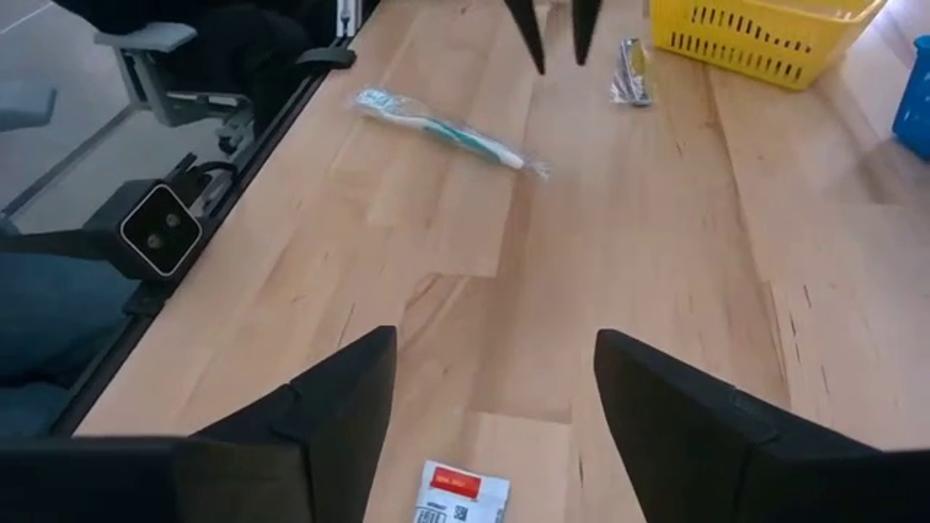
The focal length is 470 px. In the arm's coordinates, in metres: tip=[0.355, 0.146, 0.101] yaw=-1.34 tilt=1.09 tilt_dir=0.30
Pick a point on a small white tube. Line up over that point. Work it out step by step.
Small white tube: at (462, 496)
Spot straight below the gripper: (521, 491)
Offset right in the image: about -0.023 m
Offset up in the image: about -0.002 m
Image right, in the arm's axes = (cos(yaw), sin(yaw)) = (cos(-1.34), sin(-1.34)) = (0.229, -0.973)
Image up, in the arm's axes = (-sin(yaw), cos(yaw)) = (0.973, 0.229)
Move = offset right * image right + offset up * image up = -0.023 * (0.229, -0.973) + (-0.002) * (0.973, 0.229) = (-0.007, 0.022) m
Target = tip + move = (0.355, 0.146) + (-0.007, 0.022) = (0.348, 0.168) m
Distance to move = sqrt((-0.007)^2 + 0.022^2) = 0.023 m
Lined up already (within 0.02 m)? 0.023 >= 0.02, so no
